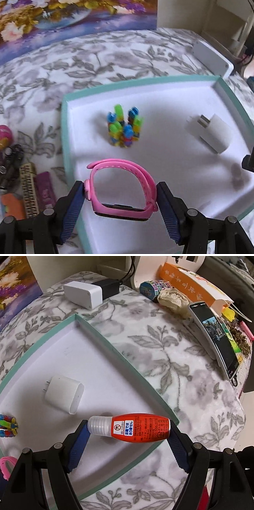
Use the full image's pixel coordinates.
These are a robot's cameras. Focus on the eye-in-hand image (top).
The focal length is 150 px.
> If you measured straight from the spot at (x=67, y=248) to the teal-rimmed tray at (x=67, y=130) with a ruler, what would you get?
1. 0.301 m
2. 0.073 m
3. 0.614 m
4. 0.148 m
4. 0.148 m
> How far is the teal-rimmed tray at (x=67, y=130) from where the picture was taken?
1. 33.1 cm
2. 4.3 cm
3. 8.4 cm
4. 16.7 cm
4. 16.7 cm
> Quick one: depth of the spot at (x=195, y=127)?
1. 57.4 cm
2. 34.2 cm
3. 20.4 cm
3. 20.4 cm
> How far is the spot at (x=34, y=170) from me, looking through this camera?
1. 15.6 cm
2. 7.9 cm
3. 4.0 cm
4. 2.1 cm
1. 15.6 cm
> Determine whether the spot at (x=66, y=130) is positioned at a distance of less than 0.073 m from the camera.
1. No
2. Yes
1. No
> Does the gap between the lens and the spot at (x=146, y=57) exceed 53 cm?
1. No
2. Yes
1. No
